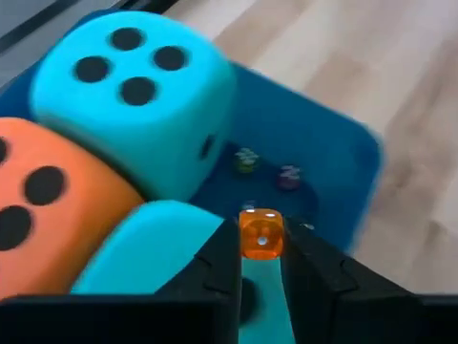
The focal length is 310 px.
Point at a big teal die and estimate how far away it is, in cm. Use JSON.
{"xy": [132, 94], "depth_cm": 13.4}
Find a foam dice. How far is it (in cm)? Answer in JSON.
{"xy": [28, 202], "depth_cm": 11.6}
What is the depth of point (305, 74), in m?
0.259
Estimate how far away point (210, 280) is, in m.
0.063
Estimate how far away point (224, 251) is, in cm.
7.7
